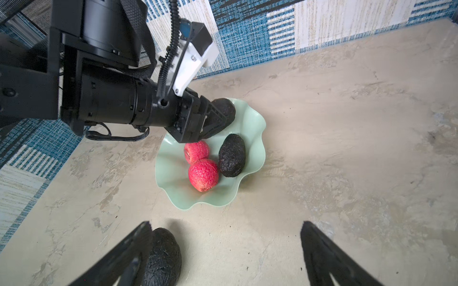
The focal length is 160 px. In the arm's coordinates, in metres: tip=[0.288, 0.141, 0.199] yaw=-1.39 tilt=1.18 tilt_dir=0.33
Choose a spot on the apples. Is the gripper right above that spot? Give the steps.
Apples: pixel (203, 174)
Spot straight below the gripper: (270, 261)
Offset right in the picture ≈ -0.087 m
Offset up in the picture ≈ 0.117 m
Picture right, in the arm's axes = (cos(yaw), sin(yaw)) = (cos(-1.39), sin(-1.39)) = (0.180, -0.984)
Picture up, in the arm's axes = (-sin(yaw), cos(yaw)) = (0.984, 0.180)
Move = offset right × picture right + offset up × picture up = -0.087 × (0.180, -0.984) + 0.117 × (0.984, 0.180) = (0.099, 0.107) m
Target = tip + move = (0.288, 0.141) + (0.099, 0.107) = (0.387, 0.248) m
Length of the move = √(0.099² + 0.107²) = 0.146 m
Lined up (within 0.02 m)? 0.146 ≥ 0.02, so no
